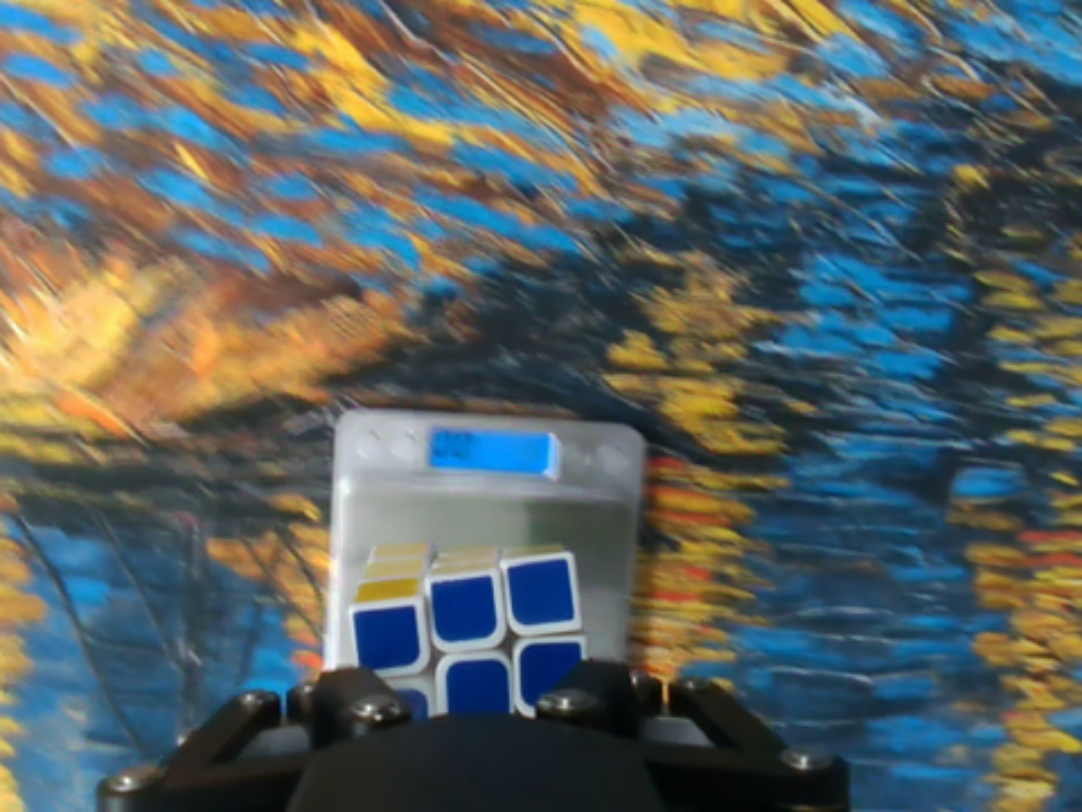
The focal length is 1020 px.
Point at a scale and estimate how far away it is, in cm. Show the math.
Pixel: (463, 483)
Opposite edges: (331, 537), (635, 555)
Size in the image = √((635 − 331)² + (555 − 537)²) = 305 px
True size ≈ 10.5 cm
Distance from the camera = focal length × true size ÷ size in the image = 1020 × 10.5 ÷ 305 = 35.1 cm
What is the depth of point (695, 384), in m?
0.36
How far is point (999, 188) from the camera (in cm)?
34.7
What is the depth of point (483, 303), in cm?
35.2
